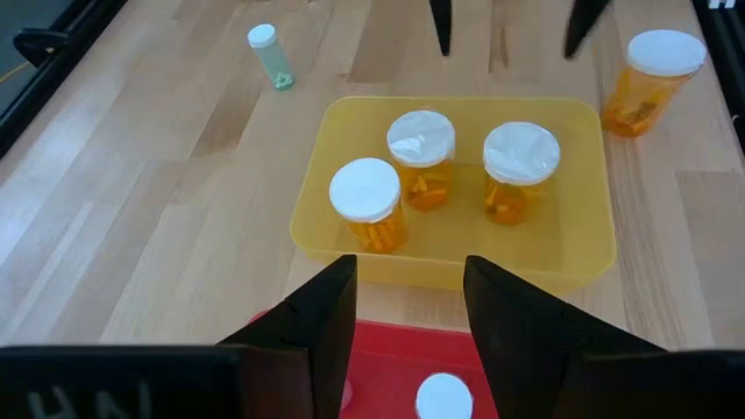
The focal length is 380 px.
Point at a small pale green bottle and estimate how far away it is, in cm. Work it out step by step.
Position in the image: (269, 56)
Edges: (258, 24), (282, 90)
Span in the image = sqrt((282 - 258)**2 + (90 - 24)**2) = 70 px
Physical span ~ 6.6 cm
Distance from the camera = focal length * physical span / span in the image = 380 * 6.6 / 70 = 35.8 cm
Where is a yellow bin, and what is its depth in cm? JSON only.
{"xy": [582, 250], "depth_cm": 24.4}
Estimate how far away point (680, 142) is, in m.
0.298
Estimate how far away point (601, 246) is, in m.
0.212
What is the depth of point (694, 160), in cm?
28.9
